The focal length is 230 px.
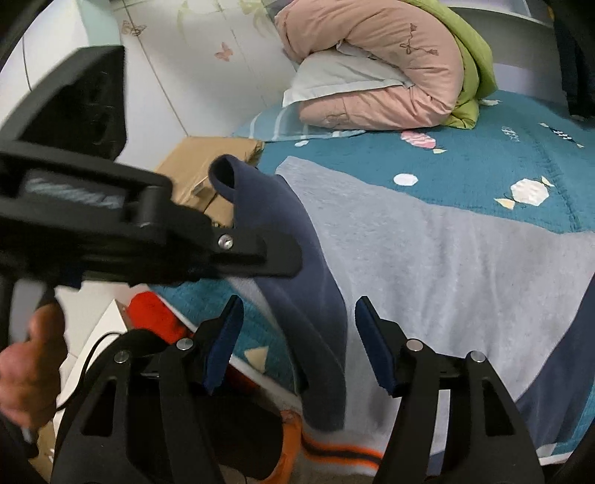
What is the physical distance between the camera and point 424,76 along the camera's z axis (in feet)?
1.140

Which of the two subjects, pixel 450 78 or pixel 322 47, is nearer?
pixel 450 78

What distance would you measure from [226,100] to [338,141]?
19.59 inches

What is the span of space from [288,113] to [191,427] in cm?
80.5

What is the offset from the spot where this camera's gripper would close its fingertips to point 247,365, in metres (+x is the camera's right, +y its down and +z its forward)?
(-0.060, 0.108, 0.115)

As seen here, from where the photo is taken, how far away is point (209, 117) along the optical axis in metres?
0.708

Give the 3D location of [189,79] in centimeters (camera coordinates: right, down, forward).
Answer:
(-38.1, -58.6, 59.2)

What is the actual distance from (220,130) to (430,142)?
0.711 m

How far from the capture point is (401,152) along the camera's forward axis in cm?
45.3

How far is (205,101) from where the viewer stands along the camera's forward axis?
676mm

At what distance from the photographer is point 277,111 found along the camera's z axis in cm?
73.7

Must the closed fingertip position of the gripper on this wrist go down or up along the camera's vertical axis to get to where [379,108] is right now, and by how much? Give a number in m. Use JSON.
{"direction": "up", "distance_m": 0.363}

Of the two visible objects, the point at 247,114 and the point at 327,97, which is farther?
the point at 247,114

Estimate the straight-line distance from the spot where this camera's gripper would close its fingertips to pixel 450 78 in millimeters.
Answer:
549

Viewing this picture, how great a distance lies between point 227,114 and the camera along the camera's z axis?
76.1 cm

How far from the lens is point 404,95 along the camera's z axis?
412 mm

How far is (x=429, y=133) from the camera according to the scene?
452 millimetres

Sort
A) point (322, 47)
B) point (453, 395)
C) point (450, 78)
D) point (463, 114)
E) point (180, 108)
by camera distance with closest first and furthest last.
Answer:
point (453, 395)
point (450, 78)
point (463, 114)
point (322, 47)
point (180, 108)

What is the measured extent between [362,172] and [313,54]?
17.17 inches

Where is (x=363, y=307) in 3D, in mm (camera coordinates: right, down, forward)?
(33, 31, 108)

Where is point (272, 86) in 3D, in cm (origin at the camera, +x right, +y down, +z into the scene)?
(-11.3, -74.2, 89.3)

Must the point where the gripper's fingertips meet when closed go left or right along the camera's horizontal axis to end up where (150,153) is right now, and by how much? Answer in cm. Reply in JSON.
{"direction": "left", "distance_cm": 45.9}

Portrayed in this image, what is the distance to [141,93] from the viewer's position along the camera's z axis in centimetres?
48.2

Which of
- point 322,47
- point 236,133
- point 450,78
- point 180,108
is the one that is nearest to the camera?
point 450,78

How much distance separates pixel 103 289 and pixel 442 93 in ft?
3.599

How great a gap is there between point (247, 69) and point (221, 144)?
0.694 metres

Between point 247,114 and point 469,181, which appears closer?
point 469,181
